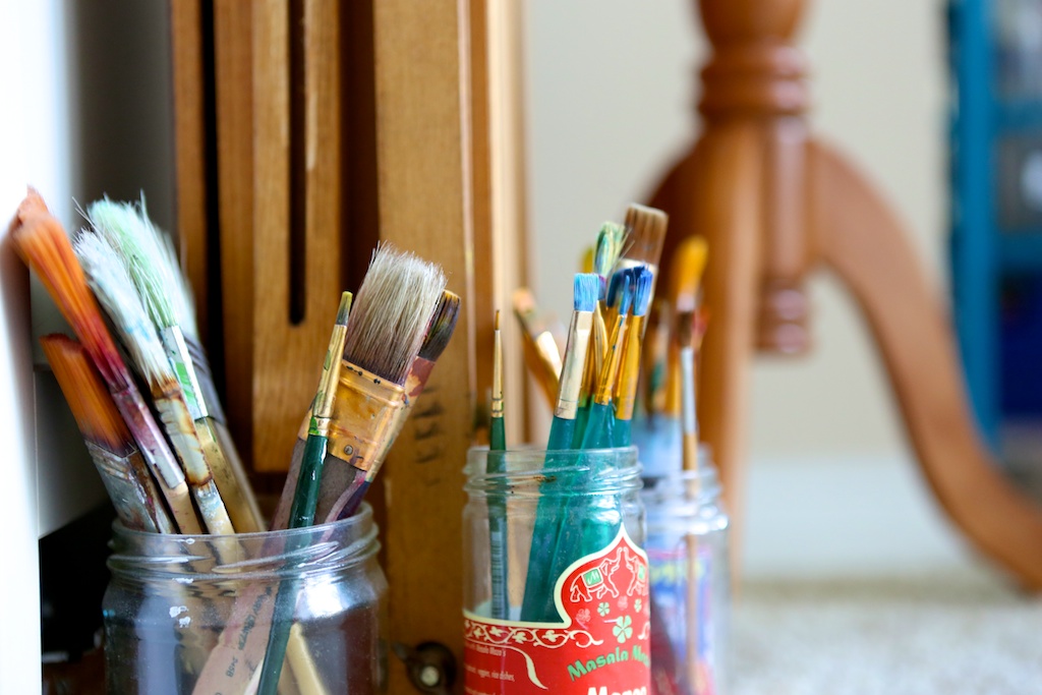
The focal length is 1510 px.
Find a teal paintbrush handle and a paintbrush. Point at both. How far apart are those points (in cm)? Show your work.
Teal paintbrush handle: at (583, 512), depth ≈ 48.6 cm
Paintbrush: at (562, 439), depth ≈ 49.0 cm
Difference in the image plane ≈ 2.4 cm
Depth difference = 49.0 - 48.6 = 0.4 cm
Distance = √(difference in the image plane² + depth difference²) = √(2.4² + 0.4²) = 2.4 cm
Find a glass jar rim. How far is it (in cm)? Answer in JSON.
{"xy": [244, 552], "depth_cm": 46.9}
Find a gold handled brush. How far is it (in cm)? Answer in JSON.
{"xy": [99, 345], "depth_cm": 46.1}
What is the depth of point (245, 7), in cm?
55.4
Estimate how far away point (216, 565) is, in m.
0.468
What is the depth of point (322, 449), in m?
0.471
